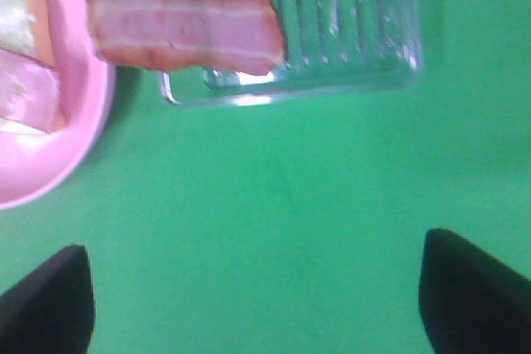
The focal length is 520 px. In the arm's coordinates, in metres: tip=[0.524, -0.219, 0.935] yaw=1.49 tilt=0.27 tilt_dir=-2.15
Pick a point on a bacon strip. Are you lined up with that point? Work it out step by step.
Bacon strip: at (186, 27)
Where the gripper would land: (316, 117)
Offset right in the image ≈ -0.065 m
Offset up in the image ≈ 0.051 m
Image right, in the arm's axes = (cos(yaw), sin(yaw)) = (cos(1.49), sin(1.49)) = (0.081, 0.997)
Image up, in the arm's axes = (-sin(yaw), cos(yaw)) = (-0.997, 0.081)
Move = offset right * image right + offset up * image up = -0.065 * (0.081, 0.997) + 0.051 * (-0.997, 0.081) = (-0.056, -0.061) m
Target = tip + move = (0.524, -0.219) + (-0.056, -0.061) = (0.468, -0.280) m
Length of the move = sqrt((-0.056)^2 + (-0.061)^2) = 0.083 m
Lined up (within 0.02 m)? 0.083 >= 0.02, so no
